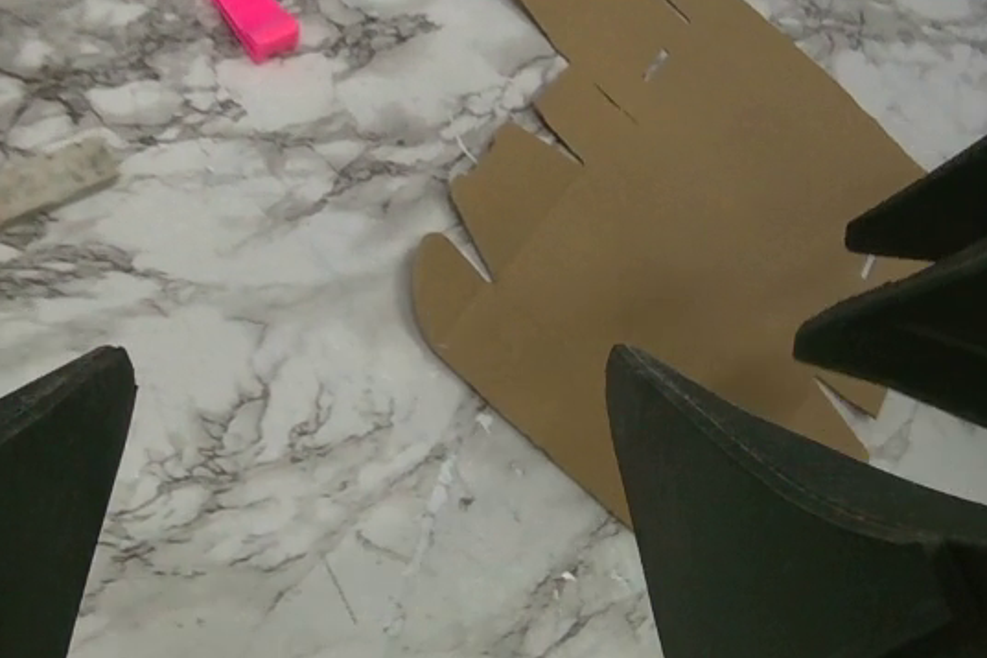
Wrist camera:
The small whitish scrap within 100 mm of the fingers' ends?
no
